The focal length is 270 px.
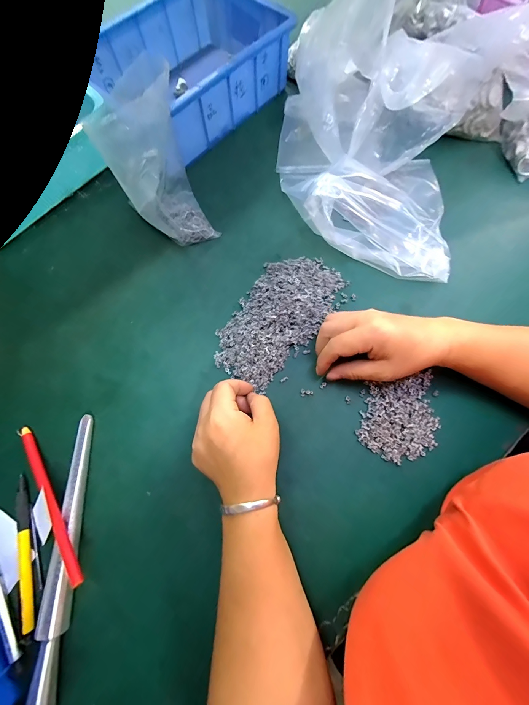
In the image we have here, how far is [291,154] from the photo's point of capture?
418 mm

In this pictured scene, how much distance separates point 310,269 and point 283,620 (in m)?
0.338

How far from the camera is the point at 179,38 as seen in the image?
0.458m

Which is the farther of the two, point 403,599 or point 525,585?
point 403,599

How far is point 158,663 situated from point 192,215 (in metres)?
0.479

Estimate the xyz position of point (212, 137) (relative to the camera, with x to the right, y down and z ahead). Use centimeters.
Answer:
(-7.9, -32.6, 41.6)

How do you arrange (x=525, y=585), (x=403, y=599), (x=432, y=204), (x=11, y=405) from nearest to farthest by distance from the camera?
(x=525, y=585) → (x=403, y=599) → (x=11, y=405) → (x=432, y=204)

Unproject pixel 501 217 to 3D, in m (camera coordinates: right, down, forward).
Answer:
(0.324, -0.184, 0.375)

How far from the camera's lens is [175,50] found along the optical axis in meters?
0.465

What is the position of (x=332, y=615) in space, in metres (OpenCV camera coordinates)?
(0.061, 0.235, 0.246)

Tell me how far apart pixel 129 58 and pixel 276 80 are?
22.9cm

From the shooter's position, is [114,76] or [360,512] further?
[114,76]

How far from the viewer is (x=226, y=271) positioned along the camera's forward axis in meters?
0.361

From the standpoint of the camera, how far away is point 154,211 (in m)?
0.327

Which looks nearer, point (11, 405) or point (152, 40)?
point (11, 405)

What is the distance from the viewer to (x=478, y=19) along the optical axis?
34.0 cm

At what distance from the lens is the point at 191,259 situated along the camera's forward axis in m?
0.367

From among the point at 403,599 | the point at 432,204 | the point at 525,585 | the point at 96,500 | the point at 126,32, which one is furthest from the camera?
the point at 126,32

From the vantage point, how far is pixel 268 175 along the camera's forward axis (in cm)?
40.6

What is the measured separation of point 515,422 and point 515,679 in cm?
23.9

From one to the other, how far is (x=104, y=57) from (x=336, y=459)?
640 mm

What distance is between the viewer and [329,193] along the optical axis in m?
0.288

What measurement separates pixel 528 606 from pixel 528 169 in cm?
50.9
